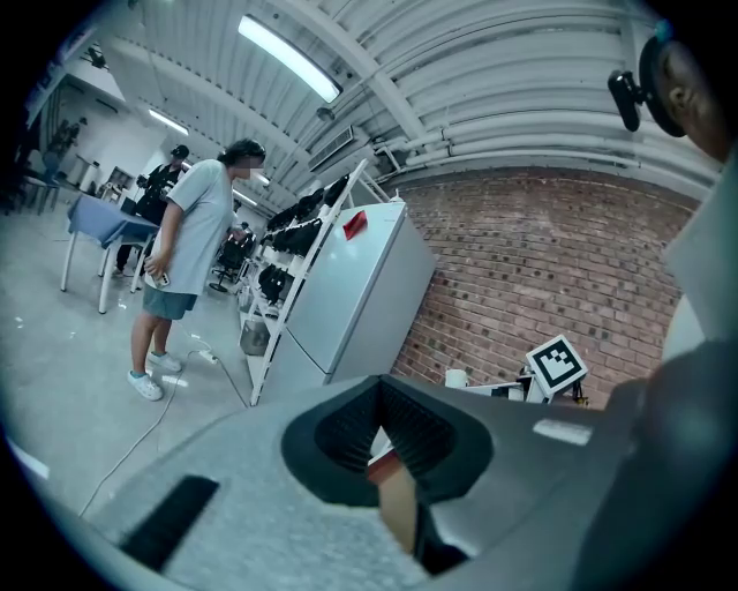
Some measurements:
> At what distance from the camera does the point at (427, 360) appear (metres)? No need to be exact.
1.03 m
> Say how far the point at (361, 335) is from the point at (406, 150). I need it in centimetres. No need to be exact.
173 cm
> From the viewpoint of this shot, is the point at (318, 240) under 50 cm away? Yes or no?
no
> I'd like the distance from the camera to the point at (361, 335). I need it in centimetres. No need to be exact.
79 cm
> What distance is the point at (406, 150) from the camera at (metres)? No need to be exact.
1.42 m
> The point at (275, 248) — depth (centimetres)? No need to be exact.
177 cm
